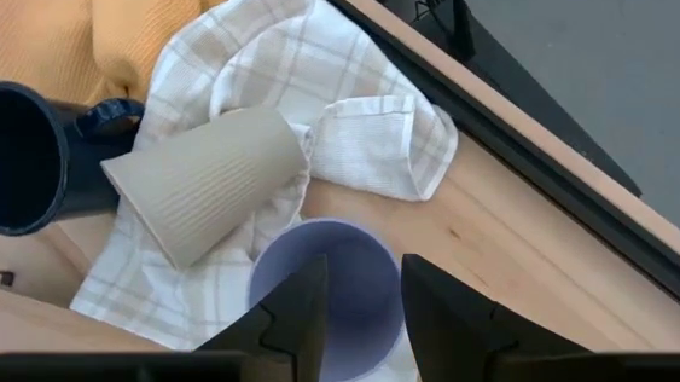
the depth at the navy mug seen at (x=16, y=139) in cm? Just the number.
28.8

Find the distance between the beige cup seen at (x=207, y=180) and the camera. Answer in cm. Just the number.
22.8

Depth comparison between the surface at (x=144, y=110) and the surface at (x=483, y=12): which is farther?
surface at (x=483, y=12)

How far away does the surface at (x=93, y=19) sit from the point where this was shot in cm? Just the number.
31.0

distance camera the surface at (x=147, y=24)
Answer in cm. Just the number.
30.0

Using depth, how far is the navy mug seen at (x=16, y=139) from the beige cup seen at (x=207, y=180) in cm? Just the number.
17.8

Based on this photo, what's the distance between the surface at (x=504, y=34) and the surface at (x=93, y=19) in cm? Just the number.
115.6

